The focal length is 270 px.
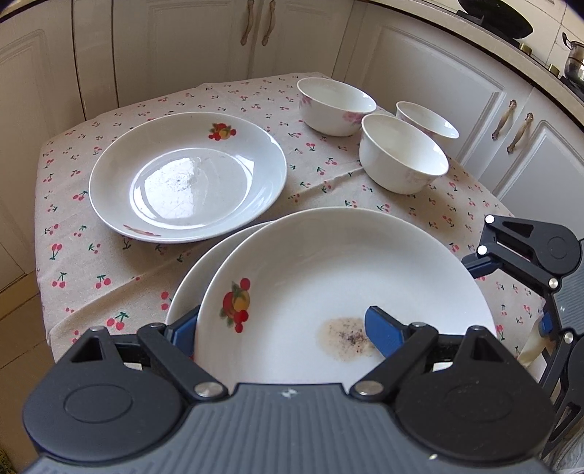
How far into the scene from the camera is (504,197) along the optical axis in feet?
2.00

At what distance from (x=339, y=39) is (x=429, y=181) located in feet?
2.72

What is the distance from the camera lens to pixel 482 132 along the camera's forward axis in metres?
0.59

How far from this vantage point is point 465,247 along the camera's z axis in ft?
0.86

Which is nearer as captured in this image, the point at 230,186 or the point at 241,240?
the point at 241,240

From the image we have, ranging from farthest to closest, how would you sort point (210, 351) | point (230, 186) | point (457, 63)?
point (457, 63) → point (230, 186) → point (210, 351)

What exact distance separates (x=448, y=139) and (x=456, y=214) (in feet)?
0.37

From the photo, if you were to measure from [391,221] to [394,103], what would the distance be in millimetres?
800

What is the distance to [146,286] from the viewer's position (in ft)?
0.58

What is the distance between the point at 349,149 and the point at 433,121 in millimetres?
189

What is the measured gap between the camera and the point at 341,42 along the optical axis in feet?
2.49

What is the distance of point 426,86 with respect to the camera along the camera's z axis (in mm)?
651

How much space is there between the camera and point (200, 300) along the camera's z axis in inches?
5.64

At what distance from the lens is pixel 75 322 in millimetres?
145

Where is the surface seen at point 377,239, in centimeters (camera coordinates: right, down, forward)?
(5.9, -0.4, 17.6)

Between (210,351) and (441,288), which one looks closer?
(210,351)

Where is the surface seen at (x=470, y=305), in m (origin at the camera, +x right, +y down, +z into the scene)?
(0.119, 0.039, 0.147)

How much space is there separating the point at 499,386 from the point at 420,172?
0.23 metres

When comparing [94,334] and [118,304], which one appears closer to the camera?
[94,334]

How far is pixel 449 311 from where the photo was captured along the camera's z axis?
156mm

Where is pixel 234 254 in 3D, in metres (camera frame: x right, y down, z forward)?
(-0.030, 0.005, 0.147)

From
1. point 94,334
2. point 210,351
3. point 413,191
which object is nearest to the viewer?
point 94,334

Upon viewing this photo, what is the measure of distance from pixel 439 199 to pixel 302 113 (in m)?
0.21
